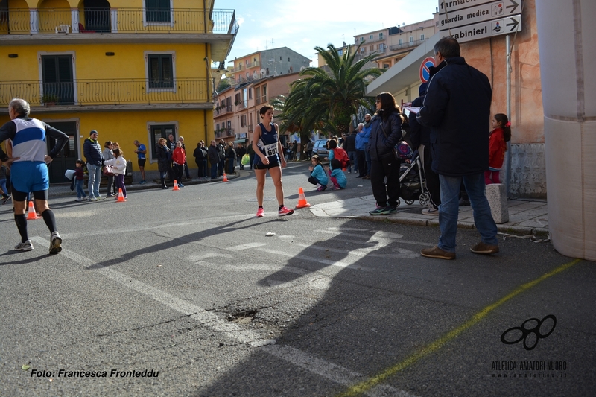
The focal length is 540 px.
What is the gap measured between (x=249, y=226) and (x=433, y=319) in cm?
536

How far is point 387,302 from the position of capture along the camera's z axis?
4238mm

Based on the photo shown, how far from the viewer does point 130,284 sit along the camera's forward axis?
5199 millimetres

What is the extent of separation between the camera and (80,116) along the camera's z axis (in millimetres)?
30078

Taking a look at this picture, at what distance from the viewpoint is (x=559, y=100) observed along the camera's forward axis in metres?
5.48

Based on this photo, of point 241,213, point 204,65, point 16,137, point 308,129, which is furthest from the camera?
point 308,129

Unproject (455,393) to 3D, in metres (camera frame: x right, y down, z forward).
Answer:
(0.80, 0.99, 2.71)

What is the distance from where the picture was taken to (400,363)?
3.09 metres

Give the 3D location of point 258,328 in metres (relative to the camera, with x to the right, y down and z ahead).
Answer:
(-0.28, 0.92, 3.80)

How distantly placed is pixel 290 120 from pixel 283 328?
35.5 metres

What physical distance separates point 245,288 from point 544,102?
12.4ft

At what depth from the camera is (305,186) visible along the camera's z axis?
57.3 ft

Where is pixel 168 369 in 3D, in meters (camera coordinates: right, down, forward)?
(-0.76, 1.01, 3.17)

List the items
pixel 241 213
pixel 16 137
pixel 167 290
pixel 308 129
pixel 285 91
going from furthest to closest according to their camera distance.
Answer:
pixel 285 91, pixel 308 129, pixel 241 213, pixel 16 137, pixel 167 290

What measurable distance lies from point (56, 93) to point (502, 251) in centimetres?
2931

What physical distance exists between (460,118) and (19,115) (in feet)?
18.3

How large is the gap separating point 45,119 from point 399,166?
26.2m

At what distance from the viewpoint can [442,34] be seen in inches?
415

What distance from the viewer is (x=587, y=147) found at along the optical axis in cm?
521

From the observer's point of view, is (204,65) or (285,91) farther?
(285,91)

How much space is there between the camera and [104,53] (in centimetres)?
3016

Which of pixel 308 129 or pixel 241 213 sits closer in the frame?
pixel 241 213

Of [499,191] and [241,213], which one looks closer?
[499,191]
